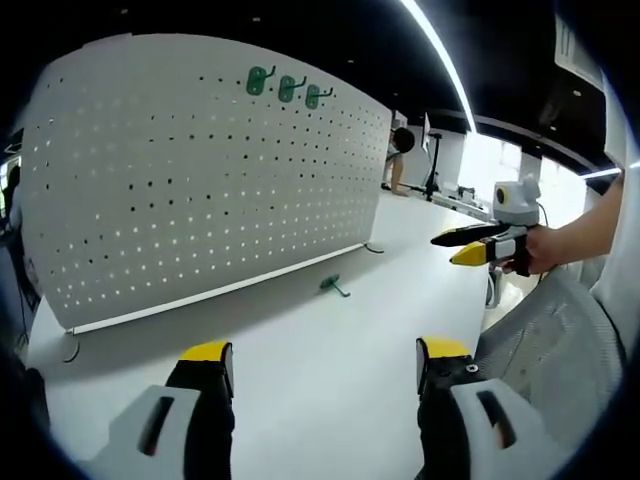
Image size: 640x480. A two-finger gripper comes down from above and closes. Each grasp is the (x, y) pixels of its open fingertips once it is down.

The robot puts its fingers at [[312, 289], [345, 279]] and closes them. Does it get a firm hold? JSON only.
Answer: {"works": true}

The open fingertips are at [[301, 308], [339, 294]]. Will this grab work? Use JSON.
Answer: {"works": false, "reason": "misses"}

